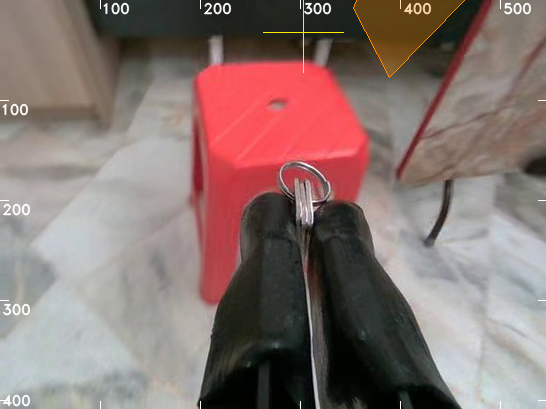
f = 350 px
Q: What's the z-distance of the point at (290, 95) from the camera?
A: ~61.5 cm
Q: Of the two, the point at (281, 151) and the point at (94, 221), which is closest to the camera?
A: the point at (281, 151)
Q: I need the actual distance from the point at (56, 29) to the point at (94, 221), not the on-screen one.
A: ~49.8 cm
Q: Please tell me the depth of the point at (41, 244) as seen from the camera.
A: ~88.7 cm
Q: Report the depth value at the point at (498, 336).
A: ~86.3 cm
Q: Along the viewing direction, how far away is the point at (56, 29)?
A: ~86.7 cm
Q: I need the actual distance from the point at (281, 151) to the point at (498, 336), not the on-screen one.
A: ~76.8 cm
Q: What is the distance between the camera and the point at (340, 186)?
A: ~59.1 cm
